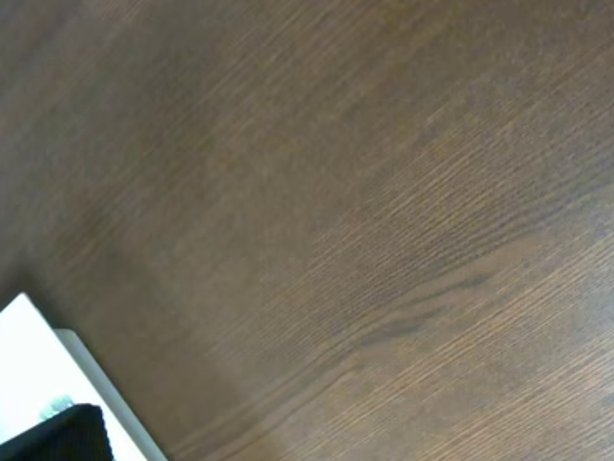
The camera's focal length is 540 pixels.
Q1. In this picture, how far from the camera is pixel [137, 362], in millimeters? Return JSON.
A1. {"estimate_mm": 388}

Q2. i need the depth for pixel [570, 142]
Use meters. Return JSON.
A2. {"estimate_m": 0.294}

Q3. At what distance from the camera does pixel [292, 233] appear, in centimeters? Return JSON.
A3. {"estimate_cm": 34.7}

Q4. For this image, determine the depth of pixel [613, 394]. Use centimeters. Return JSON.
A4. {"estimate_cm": 29.6}

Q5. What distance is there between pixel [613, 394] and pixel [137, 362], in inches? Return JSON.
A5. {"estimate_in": 12.3}

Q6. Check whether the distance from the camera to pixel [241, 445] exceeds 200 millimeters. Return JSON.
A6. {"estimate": true}

